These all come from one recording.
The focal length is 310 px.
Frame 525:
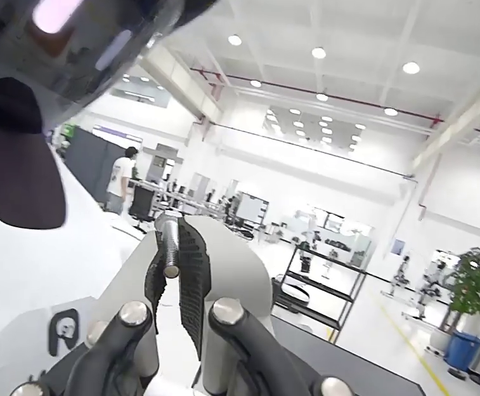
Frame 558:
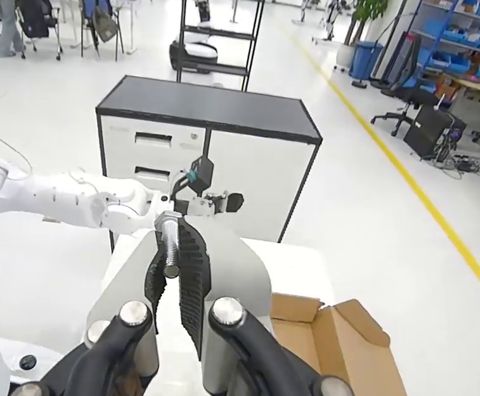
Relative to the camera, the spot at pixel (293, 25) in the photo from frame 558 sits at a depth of 6.53 metres.
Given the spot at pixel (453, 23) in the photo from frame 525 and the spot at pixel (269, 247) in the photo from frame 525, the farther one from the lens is the spot at pixel (269, 247) in the photo from frame 525.
